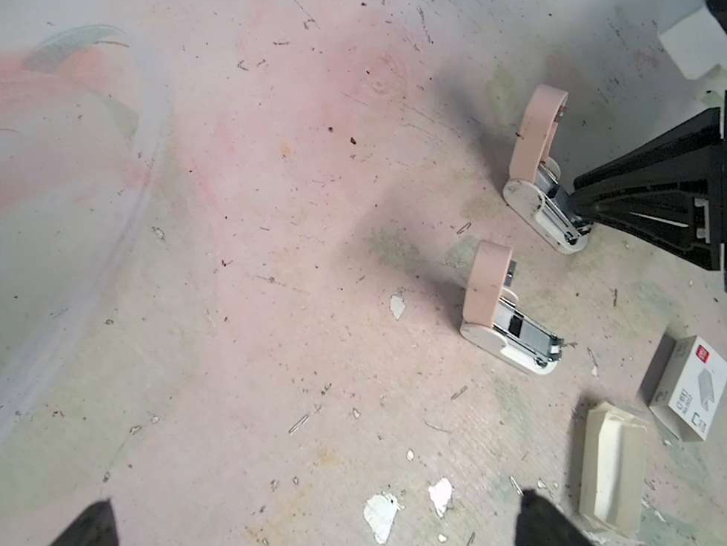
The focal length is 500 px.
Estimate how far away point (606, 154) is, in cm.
37.3
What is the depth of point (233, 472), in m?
0.238
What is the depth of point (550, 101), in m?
0.275
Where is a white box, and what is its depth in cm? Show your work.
Position in the image: (688, 389)
Endpoints: (672, 433), (710, 346)
Apparent span = √((710 − 672)² + (433 − 346)²) = 95 px
Real span ≈ 6.0 cm
Depth = focal length × real span / apparent span = 500 × 6.0 / 95 = 31.6 cm
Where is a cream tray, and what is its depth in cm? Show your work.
Position in the image: (611, 462)
Endpoints: (580, 465), (644, 472)
Apparent span = √((644 − 580)² + (472 − 465)²) = 64 px
Real span ≈ 3.8 cm
Depth = focal length × real span / apparent span = 500 × 3.8 / 64 = 29.7 cm
